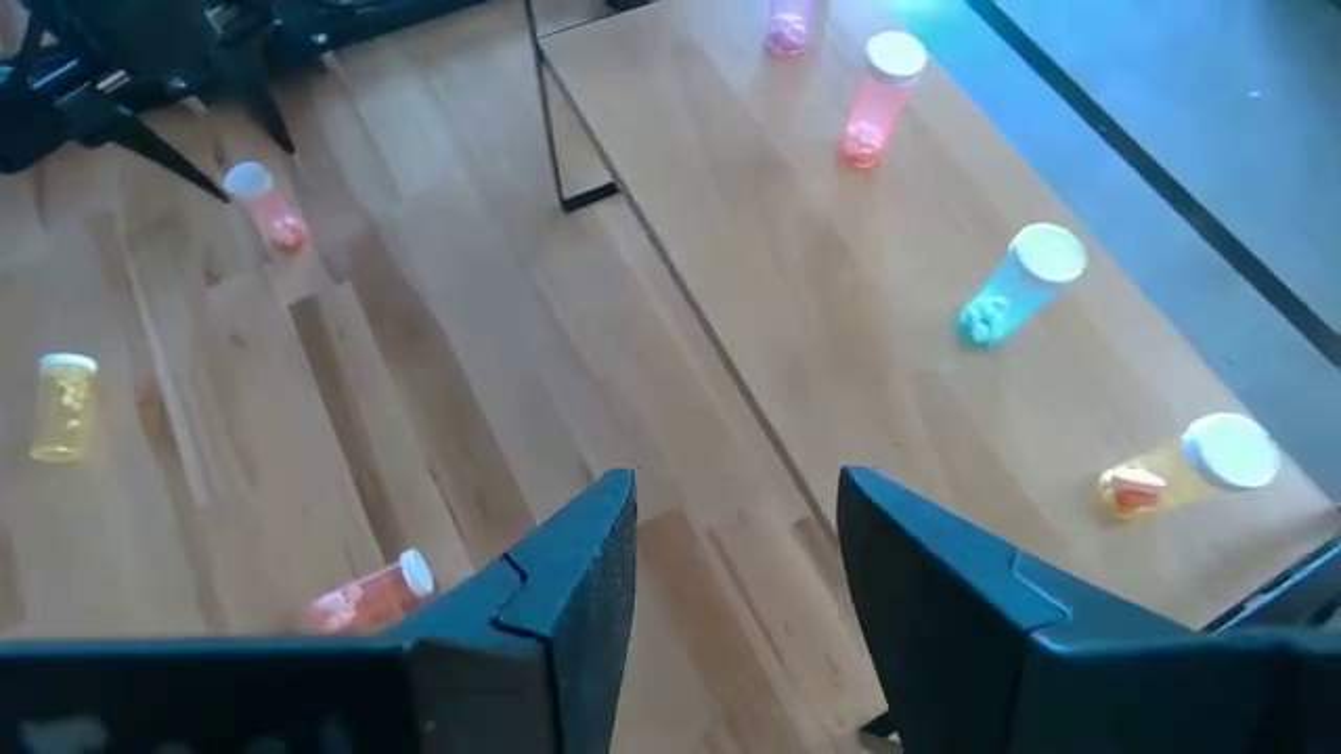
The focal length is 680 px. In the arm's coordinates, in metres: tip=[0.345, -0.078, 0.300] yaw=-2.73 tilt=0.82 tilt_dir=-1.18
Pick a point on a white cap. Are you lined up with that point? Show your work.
White cap: at (1230, 451)
Spot straight below the gripper: (690, 651)
Gap right in the image ≈ 0.175 m
Gap up in the image ≈ 0.048 m
Image right, in the arm's axes = (cos(yaw), sin(yaw)) = (cos(-2.73), sin(-2.73)) = (-0.916, -0.400)
Image up, in the arm's axes = (-sin(yaw), cos(yaw)) = (0.400, -0.916)
Move = gap right · image right + gap up · image up = 0.175 · (-0.916, -0.400) + 0.048 · (0.400, -0.916) = (-0.141, -0.114) m
Goal = tip + move = (0.345, -0.078) + (-0.141, -0.114) = (0.204, -0.192) m
Distance to move = √((-0.141)² + (-0.114)²) = 0.181 m
Lined up (within 0.02 m)? 0.181 ≥ 0.02, so no
